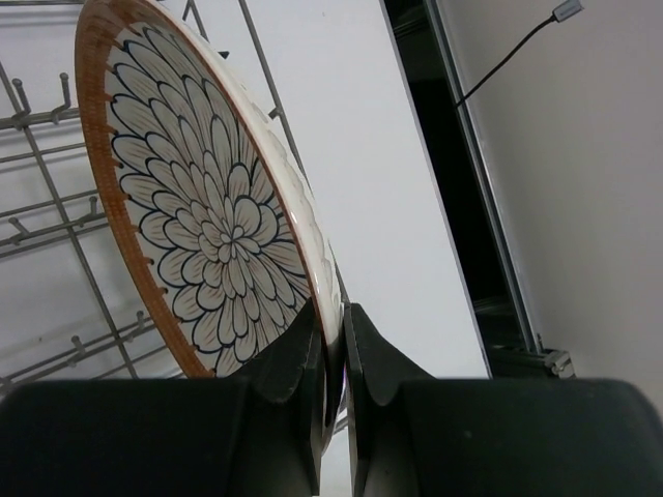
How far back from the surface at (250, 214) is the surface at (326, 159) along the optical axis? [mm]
310
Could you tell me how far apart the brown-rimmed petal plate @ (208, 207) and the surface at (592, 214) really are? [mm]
633
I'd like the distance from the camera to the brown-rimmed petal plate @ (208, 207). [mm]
215
